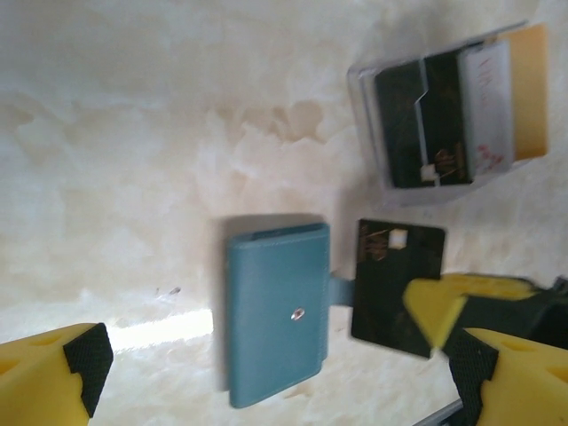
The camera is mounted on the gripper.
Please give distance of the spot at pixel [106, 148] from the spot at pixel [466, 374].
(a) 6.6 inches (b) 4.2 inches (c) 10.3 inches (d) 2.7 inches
a
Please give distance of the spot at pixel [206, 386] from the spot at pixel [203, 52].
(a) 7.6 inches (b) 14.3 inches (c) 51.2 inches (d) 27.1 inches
a
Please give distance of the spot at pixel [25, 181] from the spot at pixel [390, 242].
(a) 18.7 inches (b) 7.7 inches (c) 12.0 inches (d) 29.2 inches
b
